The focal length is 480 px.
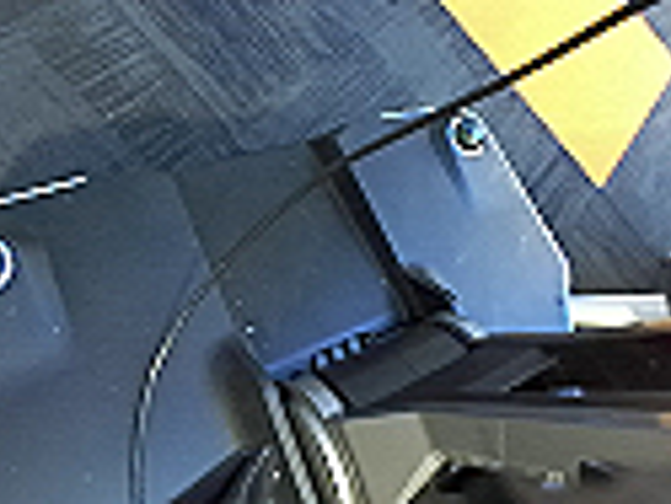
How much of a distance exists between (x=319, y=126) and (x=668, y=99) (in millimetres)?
1141

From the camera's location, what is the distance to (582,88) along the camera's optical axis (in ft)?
4.382

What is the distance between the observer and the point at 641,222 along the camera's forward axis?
129.3cm

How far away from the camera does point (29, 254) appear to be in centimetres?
40.1

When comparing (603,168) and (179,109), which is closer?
(179,109)

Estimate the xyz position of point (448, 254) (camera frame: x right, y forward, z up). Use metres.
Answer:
(0.130, 0.555, -0.003)

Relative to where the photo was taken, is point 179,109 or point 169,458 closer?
point 169,458

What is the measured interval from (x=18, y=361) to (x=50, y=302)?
0.051 meters

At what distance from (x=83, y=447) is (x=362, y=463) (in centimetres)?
21.6

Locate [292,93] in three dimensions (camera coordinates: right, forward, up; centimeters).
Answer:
(-7.6, 85.5, 27.9)

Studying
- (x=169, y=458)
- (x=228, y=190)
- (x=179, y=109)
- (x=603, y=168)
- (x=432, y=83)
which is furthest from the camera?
(x=603, y=168)

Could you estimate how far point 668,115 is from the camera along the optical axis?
138.1 centimetres

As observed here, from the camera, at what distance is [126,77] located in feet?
2.395

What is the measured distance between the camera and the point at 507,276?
57.8 centimetres

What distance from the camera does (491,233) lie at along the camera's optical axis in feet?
1.935

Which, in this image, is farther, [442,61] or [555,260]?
[442,61]

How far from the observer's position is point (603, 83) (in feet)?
4.471

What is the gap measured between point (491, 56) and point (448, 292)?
850 mm

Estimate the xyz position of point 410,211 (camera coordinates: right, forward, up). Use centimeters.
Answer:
(8.6, 55.5, 4.6)

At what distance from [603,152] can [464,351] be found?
1.133m

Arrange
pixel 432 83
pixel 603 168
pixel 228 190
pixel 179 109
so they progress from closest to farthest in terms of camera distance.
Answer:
pixel 228 190, pixel 179 109, pixel 432 83, pixel 603 168

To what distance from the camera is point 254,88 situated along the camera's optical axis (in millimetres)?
825

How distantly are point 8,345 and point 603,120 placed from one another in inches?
56.56
